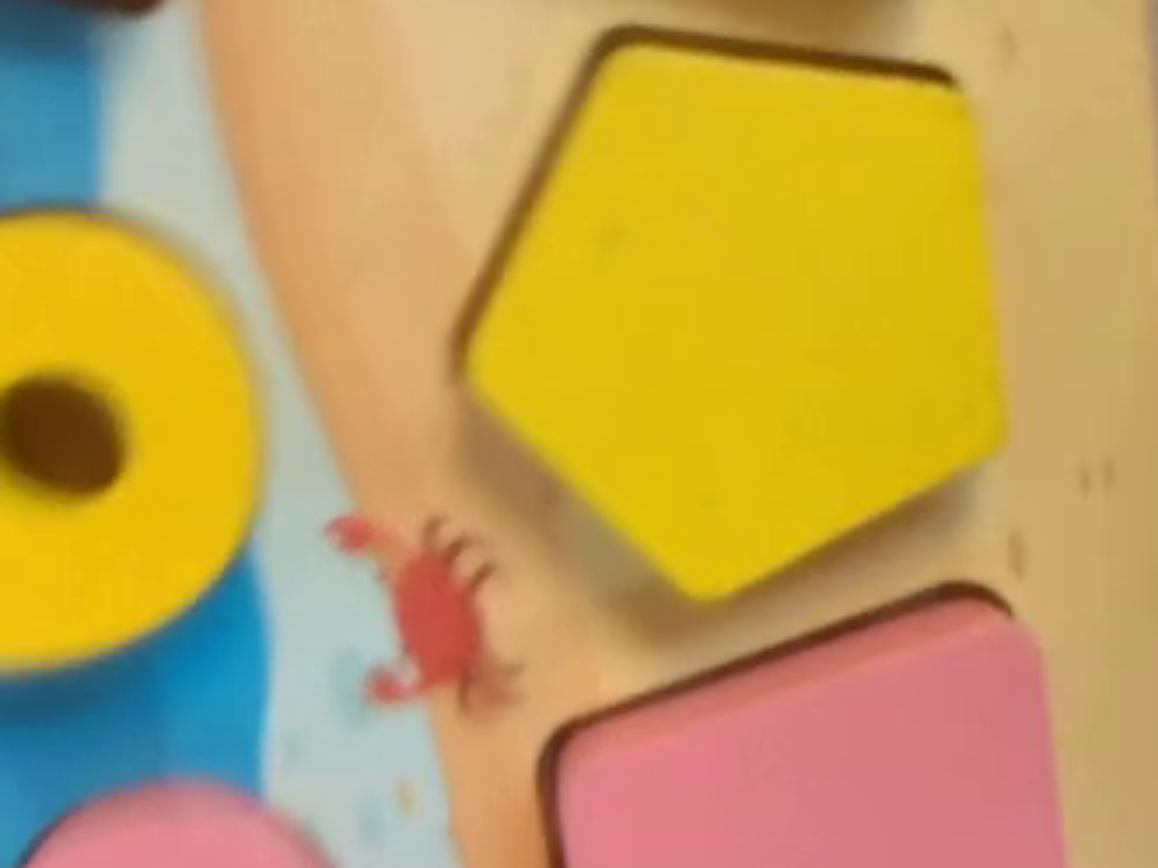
In reality, the yellow pentagon seen at (732, 320) is 3.3cm wide.
Taking depth into account, the pink square seen at (816, 827) and the yellow pentagon seen at (732, 320) are 3.4cm apart.
